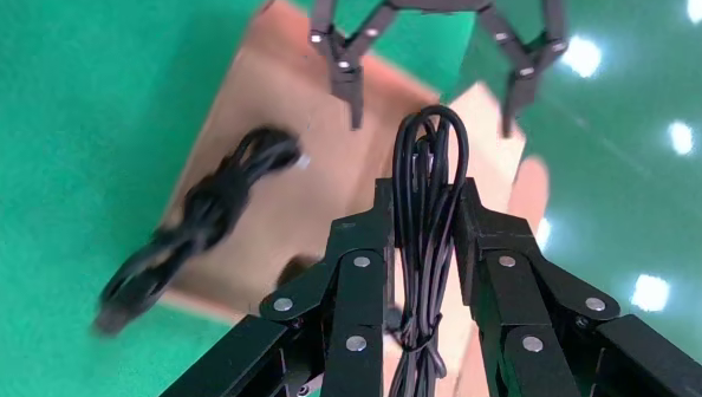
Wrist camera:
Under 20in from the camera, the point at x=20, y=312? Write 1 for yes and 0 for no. 1
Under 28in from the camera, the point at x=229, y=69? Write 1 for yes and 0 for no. 1
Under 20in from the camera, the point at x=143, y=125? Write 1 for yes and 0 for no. 1
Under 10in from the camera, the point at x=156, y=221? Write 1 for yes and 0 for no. 0
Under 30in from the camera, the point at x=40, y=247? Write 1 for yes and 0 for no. 1
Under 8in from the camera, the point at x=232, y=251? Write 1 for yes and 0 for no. 0
